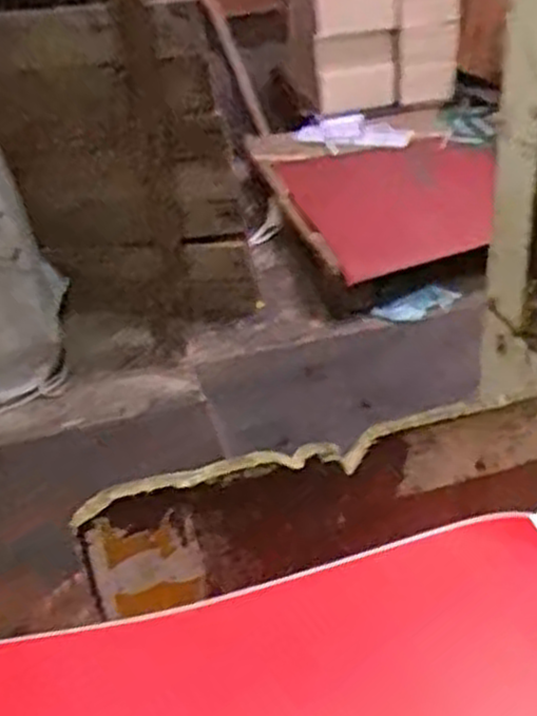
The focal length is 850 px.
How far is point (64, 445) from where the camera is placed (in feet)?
5.346

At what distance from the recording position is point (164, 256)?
1870 mm

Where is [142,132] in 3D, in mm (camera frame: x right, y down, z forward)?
(-242, -428, 1737)

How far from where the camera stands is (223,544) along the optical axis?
0.820 m

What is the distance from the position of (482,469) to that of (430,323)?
42.37 inches

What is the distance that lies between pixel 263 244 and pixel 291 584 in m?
1.728

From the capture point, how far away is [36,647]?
650mm

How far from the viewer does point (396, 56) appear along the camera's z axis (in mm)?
2542

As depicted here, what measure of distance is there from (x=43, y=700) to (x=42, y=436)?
106.1 cm

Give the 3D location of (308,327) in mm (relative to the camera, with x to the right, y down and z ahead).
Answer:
(89, -62, 1897)

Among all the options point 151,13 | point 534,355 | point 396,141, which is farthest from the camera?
point 396,141

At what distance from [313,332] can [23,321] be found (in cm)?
60.1

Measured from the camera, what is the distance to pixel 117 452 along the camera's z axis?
5.262ft

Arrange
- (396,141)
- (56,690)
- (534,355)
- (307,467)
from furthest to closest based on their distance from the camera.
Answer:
1. (396,141)
2. (534,355)
3. (307,467)
4. (56,690)

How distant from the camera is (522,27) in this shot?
0.801 metres

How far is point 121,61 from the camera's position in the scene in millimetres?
1587

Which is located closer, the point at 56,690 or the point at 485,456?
the point at 56,690

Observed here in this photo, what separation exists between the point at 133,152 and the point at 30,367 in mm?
476

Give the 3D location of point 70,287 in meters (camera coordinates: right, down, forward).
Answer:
(-0.420, -0.142, 1.856)

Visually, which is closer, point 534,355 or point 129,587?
point 129,587

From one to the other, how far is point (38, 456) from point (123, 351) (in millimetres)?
293

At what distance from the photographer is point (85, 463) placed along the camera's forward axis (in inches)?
63.39
